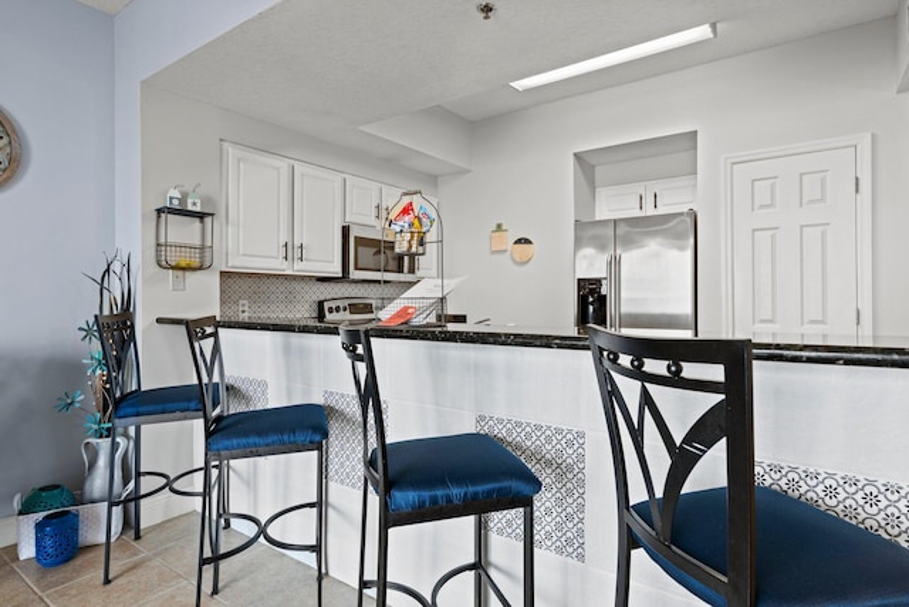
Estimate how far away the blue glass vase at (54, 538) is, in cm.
226.0
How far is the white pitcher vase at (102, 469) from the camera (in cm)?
252.1
